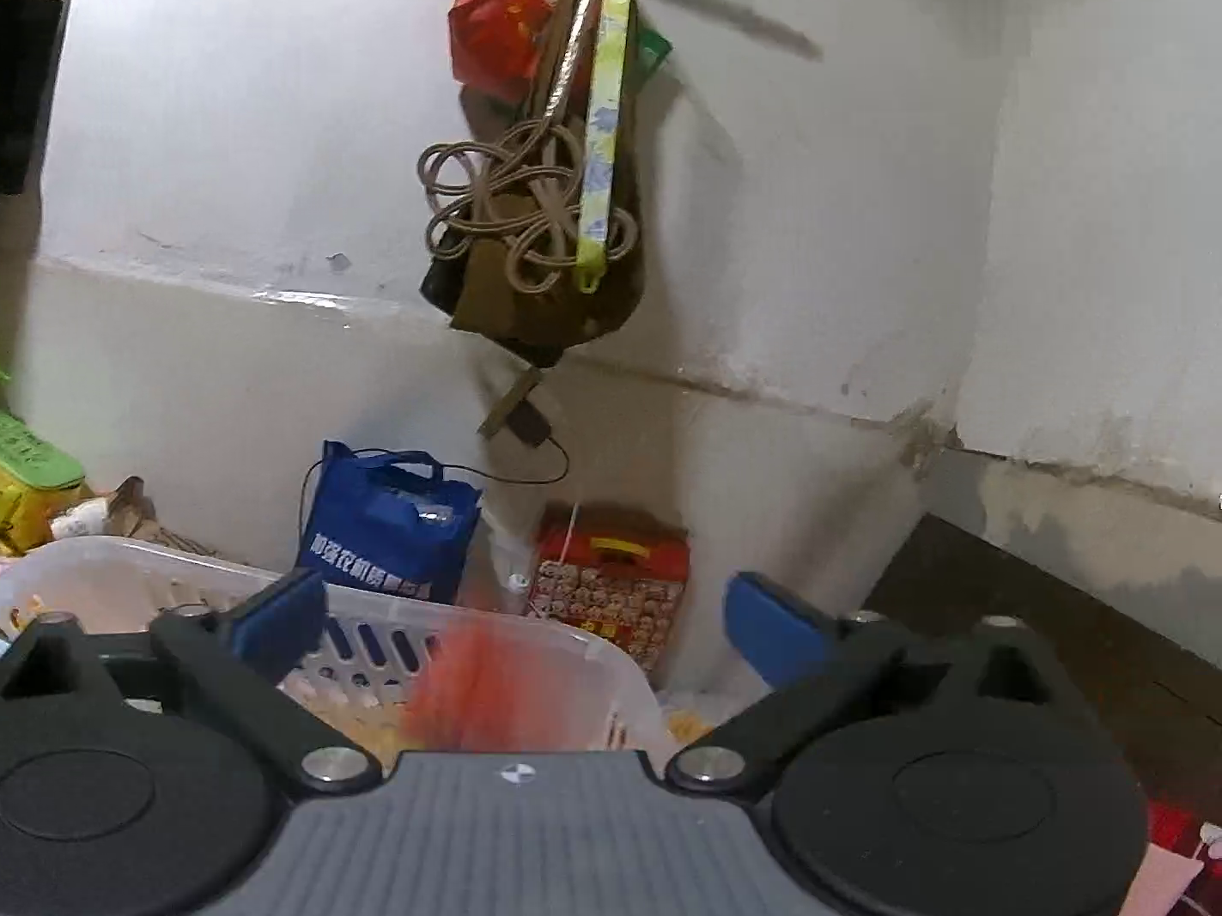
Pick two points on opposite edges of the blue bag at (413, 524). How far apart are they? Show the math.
Physical span ≈ 25.0 cm
Endpoints: (312, 502), (471, 538)
Apparent span = √((471 - 312)² + (538 - 502)²) = 163 px
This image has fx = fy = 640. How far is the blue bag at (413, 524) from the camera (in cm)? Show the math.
Depth = focal length · physical span / apparent span = 640 · 25.0 / 163 = 98.2 cm
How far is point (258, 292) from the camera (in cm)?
97.2
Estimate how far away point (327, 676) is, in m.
0.291
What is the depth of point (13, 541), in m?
0.820
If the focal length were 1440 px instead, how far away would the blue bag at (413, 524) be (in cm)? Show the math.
Depth = focal length · physical span / apparent span = 1440 · 25.0 / 163 = 220.9 cm
